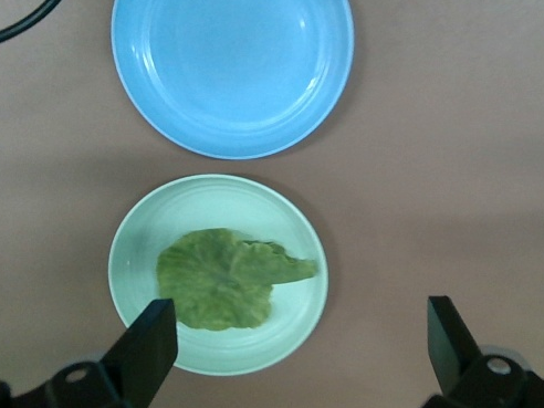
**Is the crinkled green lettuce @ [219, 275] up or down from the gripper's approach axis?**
down

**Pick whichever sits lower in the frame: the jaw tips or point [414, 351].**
point [414, 351]

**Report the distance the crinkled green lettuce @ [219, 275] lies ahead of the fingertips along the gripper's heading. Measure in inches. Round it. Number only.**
9

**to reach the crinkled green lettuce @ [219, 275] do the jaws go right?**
no

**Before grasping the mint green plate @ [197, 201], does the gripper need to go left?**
yes

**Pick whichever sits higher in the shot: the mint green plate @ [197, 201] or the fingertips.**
the mint green plate @ [197, 201]

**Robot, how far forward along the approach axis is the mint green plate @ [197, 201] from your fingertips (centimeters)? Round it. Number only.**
23

